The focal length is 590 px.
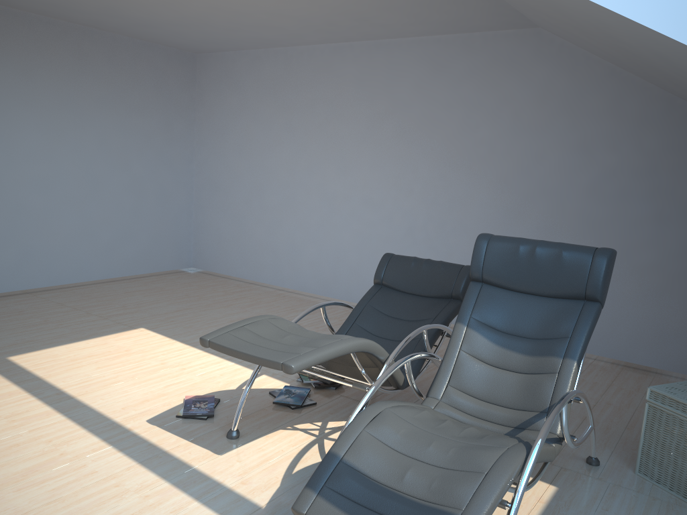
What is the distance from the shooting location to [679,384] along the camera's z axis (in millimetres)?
3293

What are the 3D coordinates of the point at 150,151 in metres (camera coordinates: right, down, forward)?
(-2.44, -1.34, 7.54)

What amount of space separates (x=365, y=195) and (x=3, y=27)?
403 centimetres

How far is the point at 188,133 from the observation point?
800 cm

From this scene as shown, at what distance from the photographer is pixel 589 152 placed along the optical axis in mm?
5256

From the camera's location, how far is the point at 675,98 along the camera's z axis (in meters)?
4.84

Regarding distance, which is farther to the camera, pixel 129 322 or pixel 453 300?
pixel 129 322

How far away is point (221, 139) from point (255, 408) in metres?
4.82

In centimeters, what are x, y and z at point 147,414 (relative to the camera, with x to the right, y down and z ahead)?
(-121, 97, 367)

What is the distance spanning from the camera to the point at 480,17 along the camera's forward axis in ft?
17.0

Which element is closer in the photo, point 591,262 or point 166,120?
point 591,262

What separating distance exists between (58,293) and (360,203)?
3.48m

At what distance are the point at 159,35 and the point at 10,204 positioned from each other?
2.51m

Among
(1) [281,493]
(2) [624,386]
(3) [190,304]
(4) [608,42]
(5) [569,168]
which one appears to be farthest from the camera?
(3) [190,304]

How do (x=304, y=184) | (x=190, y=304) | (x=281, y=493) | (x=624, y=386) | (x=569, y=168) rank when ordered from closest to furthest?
(x=281, y=493)
(x=624, y=386)
(x=569, y=168)
(x=190, y=304)
(x=304, y=184)

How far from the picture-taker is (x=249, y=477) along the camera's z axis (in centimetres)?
302

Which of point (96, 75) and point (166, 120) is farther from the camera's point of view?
point (166, 120)

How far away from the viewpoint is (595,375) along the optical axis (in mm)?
4947

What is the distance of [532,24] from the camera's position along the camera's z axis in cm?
530

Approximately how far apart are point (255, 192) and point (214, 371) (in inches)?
139

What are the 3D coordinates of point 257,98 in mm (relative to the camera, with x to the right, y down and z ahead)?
(-1072, -1981, 7399)

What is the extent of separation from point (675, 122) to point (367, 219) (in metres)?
3.10

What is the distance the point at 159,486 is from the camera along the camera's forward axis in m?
2.88
